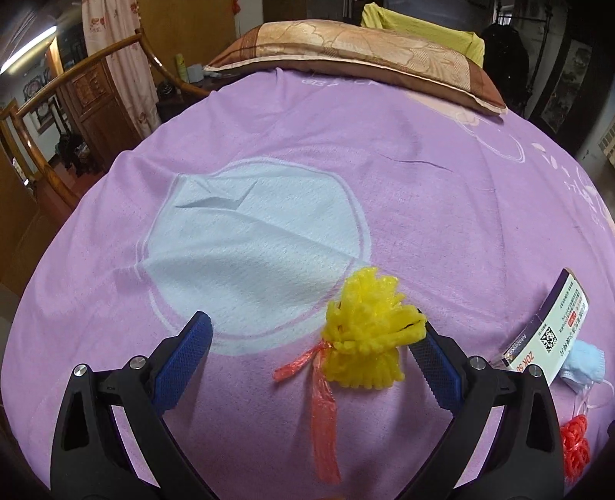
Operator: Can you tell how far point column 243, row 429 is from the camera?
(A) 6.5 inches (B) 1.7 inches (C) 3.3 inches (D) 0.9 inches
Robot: (C) 3.3 inches
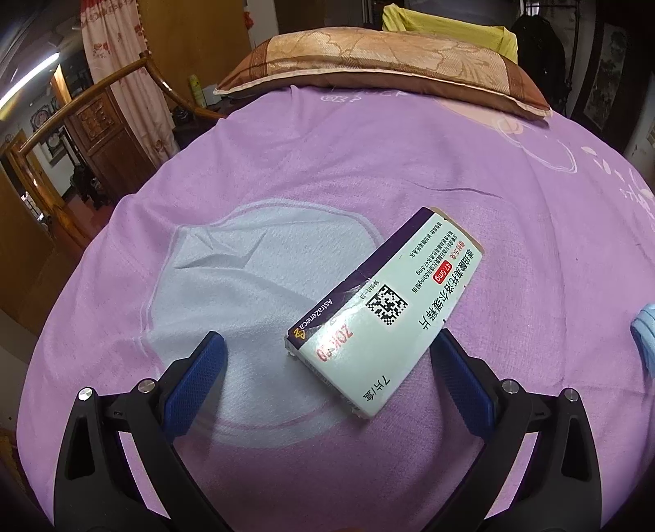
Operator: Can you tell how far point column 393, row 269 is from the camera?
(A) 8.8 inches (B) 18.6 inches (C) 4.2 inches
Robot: (C) 4.2 inches
